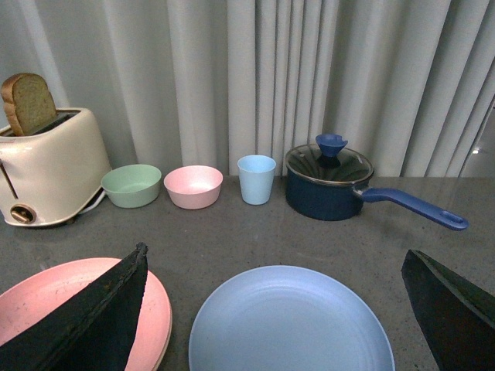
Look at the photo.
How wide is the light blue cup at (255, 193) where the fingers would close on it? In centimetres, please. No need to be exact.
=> 6
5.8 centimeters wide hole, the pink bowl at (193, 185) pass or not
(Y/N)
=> N
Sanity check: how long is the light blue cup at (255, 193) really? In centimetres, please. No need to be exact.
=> 10
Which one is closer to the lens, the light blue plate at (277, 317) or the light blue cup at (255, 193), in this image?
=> light blue plate
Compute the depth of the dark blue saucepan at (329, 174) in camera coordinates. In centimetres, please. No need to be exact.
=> 55
